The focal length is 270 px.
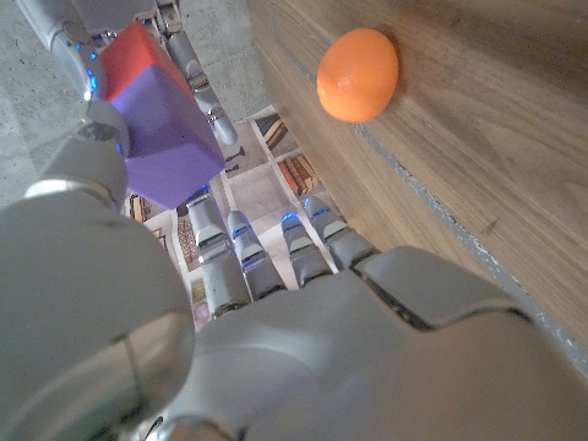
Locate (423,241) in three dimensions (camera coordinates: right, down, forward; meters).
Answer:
(0.153, 0.024, 0.347)

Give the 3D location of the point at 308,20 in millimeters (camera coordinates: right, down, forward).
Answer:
(18, -267, 409)

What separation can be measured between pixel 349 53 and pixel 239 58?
664 millimetres

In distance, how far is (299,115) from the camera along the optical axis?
641 mm

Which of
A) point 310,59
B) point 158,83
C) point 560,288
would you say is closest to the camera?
point 158,83

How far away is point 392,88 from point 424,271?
0.231 m

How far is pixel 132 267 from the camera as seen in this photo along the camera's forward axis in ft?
0.143

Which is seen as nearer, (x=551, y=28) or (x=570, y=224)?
(x=551, y=28)

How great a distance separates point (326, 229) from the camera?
144mm

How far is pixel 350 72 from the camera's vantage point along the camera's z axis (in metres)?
0.247

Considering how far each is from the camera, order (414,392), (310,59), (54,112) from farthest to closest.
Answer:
(54,112), (310,59), (414,392)

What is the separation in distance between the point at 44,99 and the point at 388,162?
2.785 ft

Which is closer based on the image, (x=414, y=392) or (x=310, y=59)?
(x=414, y=392)

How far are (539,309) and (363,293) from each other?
0.236m

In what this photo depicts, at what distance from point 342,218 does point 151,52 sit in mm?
524

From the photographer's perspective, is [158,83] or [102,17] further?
[102,17]

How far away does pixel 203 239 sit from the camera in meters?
0.135

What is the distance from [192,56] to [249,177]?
1.764 feet

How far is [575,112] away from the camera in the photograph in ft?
0.523

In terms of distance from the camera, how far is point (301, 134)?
684 mm

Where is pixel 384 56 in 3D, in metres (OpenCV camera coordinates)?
(0.076, -0.129, 0.248)

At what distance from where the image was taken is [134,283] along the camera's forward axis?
0.042m

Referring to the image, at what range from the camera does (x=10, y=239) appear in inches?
1.50
